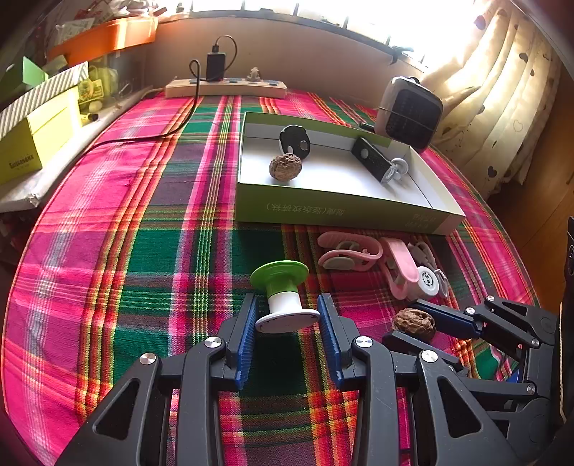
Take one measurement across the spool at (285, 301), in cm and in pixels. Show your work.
True size ≈ 3.8 cm
Opposite edges: (280, 260), (289, 331)
Size in pixels = √((289 − 280)² + (331 − 260)²) = 72 px
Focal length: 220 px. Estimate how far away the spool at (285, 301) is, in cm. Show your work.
Distance from the camera = focal length × true size ÷ size in pixels = 220 × 3.8 ÷ 72 = 11.6 cm
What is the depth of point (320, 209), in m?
0.161
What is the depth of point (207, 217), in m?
0.164
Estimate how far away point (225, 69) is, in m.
0.344
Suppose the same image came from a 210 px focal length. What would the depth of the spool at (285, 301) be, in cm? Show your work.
Distance from the camera = focal length × true size ÷ size in pixels = 210 × 3.8 ÷ 72 = 11.1 cm
